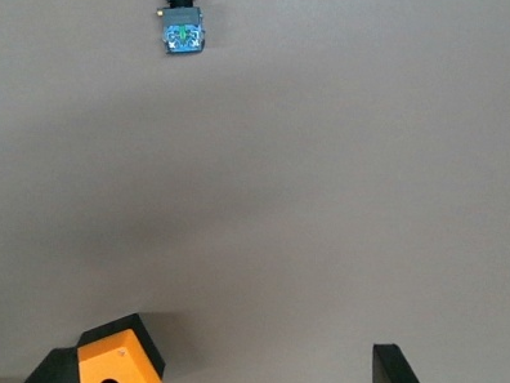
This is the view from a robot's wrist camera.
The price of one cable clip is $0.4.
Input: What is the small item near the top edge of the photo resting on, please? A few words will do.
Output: On a plain grey surface
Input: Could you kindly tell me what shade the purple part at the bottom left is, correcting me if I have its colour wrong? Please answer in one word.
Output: Orange
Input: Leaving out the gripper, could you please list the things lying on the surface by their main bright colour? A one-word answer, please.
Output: Blue
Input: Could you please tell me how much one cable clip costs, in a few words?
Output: $0.4
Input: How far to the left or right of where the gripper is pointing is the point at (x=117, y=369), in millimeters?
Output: left 130 mm
